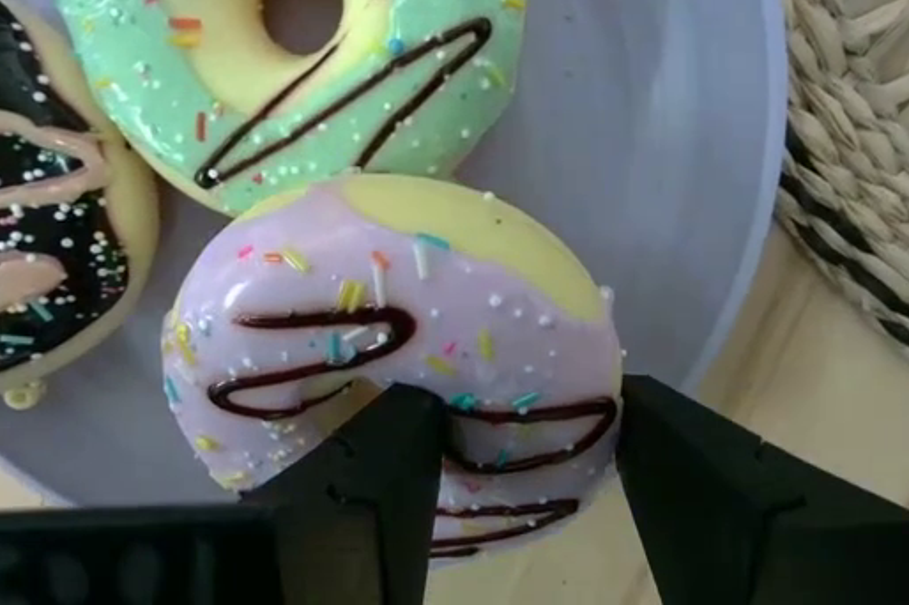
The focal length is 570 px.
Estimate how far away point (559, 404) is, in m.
0.089
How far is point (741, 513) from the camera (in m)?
0.062
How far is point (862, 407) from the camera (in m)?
0.141
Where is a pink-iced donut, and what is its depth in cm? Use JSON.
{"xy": [384, 278], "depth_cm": 8.3}
